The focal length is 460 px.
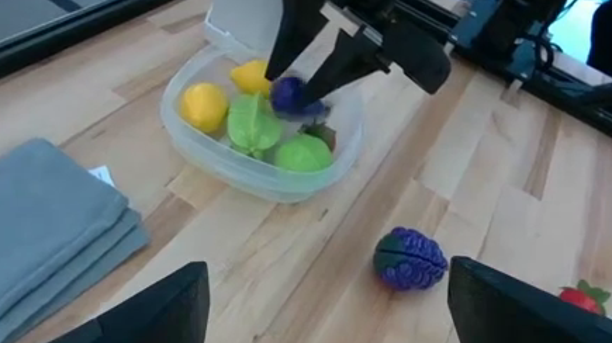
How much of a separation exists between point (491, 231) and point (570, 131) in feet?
0.897

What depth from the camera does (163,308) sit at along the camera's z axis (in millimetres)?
76

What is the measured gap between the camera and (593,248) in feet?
1.585

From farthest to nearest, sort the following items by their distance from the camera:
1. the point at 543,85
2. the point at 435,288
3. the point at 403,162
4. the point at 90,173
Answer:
1. the point at 543,85
2. the point at 403,162
3. the point at 435,288
4. the point at 90,173

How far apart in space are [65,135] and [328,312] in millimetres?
266

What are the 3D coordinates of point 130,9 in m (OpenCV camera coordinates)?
(-0.199, -0.183, 0.515)

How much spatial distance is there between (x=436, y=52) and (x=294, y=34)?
0.126 metres

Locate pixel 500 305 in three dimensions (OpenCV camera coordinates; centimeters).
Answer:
(3.5, 2.5, 8.3)

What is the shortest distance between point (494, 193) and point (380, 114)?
0.151 meters

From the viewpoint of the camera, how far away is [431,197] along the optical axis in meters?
0.462

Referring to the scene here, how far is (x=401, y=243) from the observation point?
0.370 metres

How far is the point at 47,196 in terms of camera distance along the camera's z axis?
1.066 ft

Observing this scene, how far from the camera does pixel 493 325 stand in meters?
0.086

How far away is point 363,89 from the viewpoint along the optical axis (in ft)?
1.827

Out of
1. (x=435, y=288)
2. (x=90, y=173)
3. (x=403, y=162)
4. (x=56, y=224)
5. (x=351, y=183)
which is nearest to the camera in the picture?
(x=56, y=224)

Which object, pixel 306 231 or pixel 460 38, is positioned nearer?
pixel 306 231

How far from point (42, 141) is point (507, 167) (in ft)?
1.558

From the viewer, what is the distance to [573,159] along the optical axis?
23.27 inches

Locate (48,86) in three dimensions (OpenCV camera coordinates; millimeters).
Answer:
(-239, -79, 415)

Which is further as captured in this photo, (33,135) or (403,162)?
(403,162)

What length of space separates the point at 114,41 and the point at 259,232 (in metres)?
0.275

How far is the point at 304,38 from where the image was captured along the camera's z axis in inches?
15.47

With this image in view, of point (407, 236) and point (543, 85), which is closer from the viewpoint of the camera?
point (407, 236)
